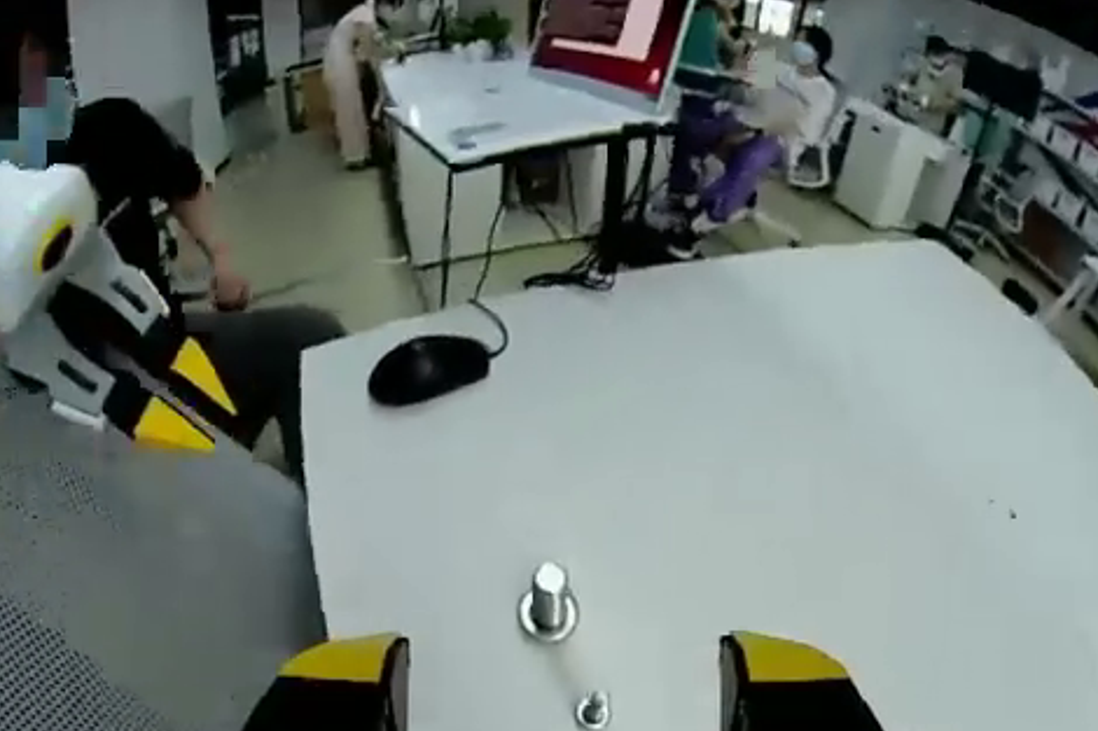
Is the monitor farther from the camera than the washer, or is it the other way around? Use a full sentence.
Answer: Given the monitor and the washer, the farther one from the lens is the monitor.
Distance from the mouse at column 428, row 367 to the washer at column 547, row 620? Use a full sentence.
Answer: A string stretched from the washer to the mouse would measure 9.4 inches.
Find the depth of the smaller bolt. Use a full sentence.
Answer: The estimated depth of the smaller bolt from the camera is 10.0 inches.
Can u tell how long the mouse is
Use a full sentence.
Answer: In the real world, the longest dimension of the mouse is about 4.3 inches.
